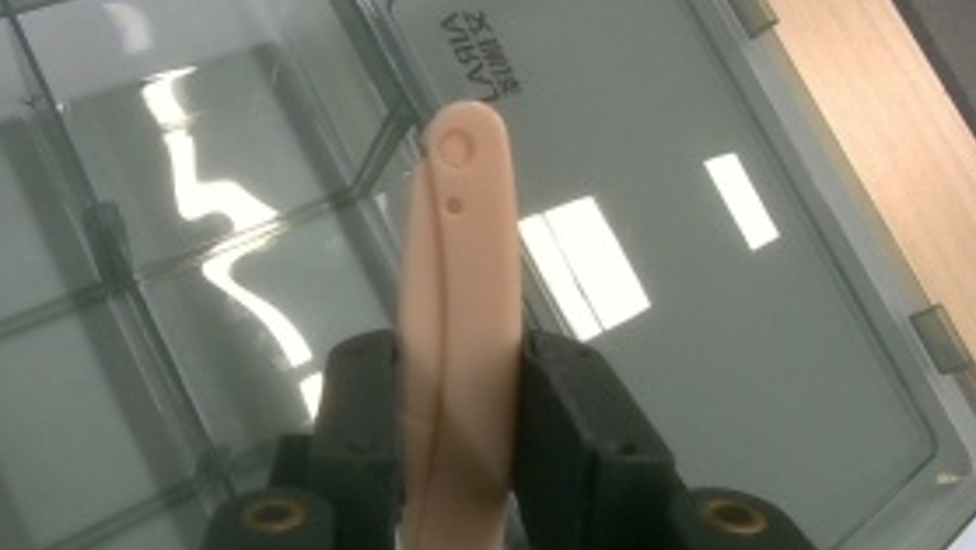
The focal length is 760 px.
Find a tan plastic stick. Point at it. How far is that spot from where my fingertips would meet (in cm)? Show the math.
Where the fingertips would meet: at (447, 387), depth ≈ 11.2 cm
Tan plastic stick: at (463, 271), depth ≈ 8.2 cm
Ahead = object depth - fingertip depth = 8.2 - 11.2 = -3.0 cm
Right of the fingertips ≈ -0.1 cm
Down from the fingertips ≈ -1.4 cm
Distance = sqrt(ahead^2 + right^2 + down^2) = sqrt((-3.0)^2 + (-0.1)^2 + (-1.4)^2) = 3.3 cm
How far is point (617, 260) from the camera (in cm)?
19.9
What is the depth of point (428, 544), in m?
0.093
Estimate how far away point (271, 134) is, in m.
0.188
